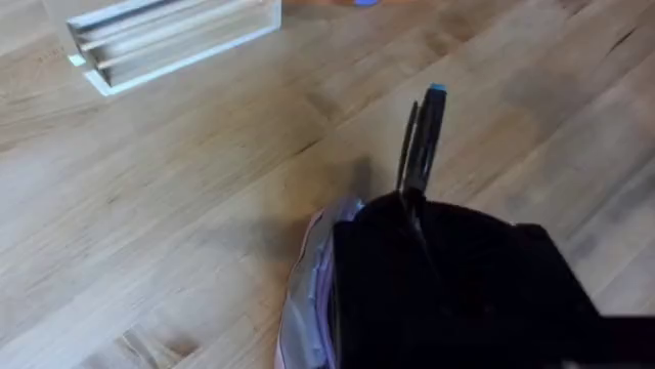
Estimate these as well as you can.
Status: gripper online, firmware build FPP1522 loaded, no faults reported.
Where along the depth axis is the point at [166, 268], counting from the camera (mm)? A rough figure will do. Approximately 316 mm.
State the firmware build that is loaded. The loaded firmware build is FPP1522.
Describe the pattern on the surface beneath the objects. It has a wood-grain pattern with visible seams between planks.
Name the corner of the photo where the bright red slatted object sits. The slatted object is in the top left corner, but it is white or pale rather than bright red.
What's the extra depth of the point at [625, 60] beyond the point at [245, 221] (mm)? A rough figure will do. Approximately 105 mm.
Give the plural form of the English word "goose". Geese
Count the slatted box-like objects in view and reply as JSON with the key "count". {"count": 1}
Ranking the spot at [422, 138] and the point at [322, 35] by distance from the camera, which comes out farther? The point at [322, 35].
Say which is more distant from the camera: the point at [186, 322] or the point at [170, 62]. The point at [170, 62].
